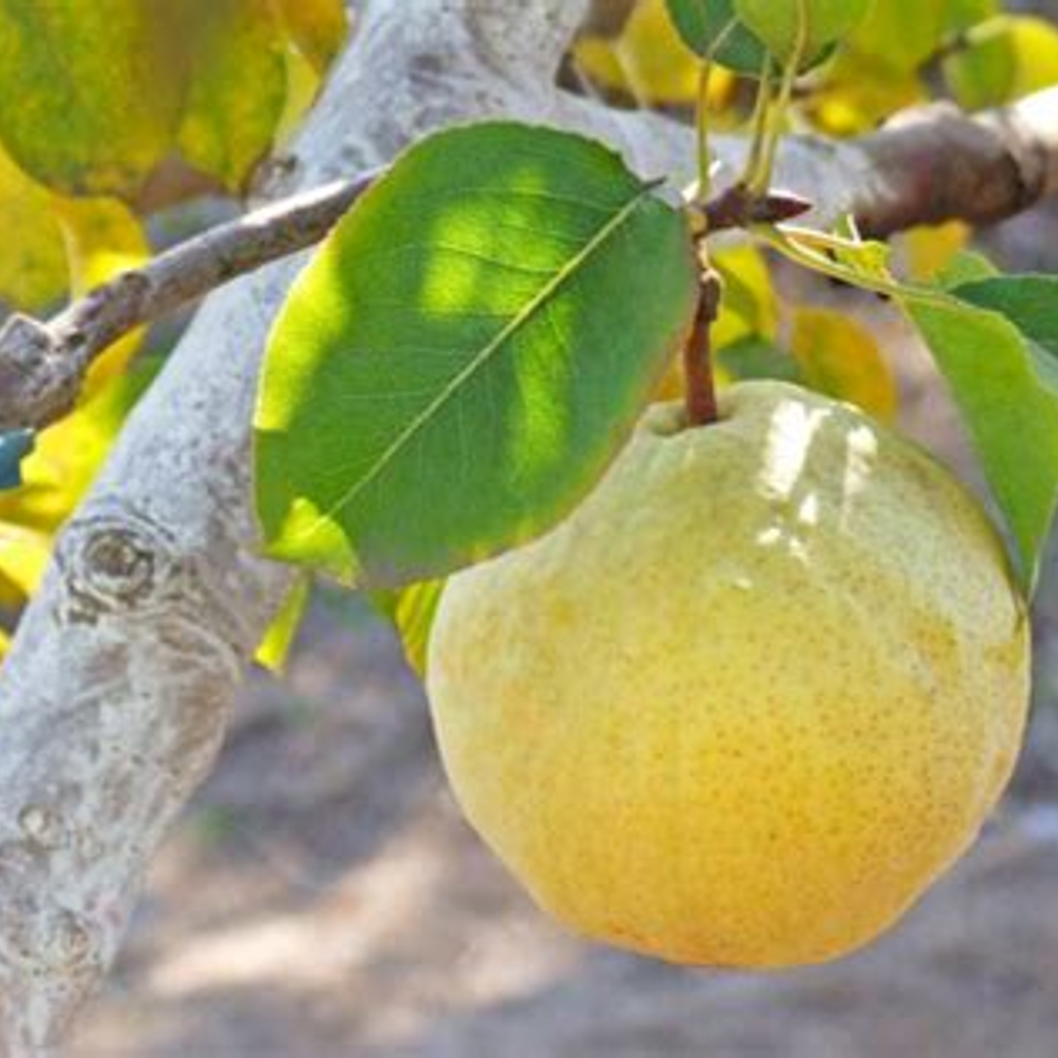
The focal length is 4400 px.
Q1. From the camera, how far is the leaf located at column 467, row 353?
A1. 57.1 cm, roughly.

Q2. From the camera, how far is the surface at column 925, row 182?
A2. 80.8 cm, roughly.

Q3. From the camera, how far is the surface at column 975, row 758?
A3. 61.0 cm, roughly.

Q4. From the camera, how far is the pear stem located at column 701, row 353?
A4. 62.4 cm, roughly.

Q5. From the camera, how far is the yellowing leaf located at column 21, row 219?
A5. 77.3 cm, roughly.

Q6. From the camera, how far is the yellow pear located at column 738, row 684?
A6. 58.4 cm, roughly.

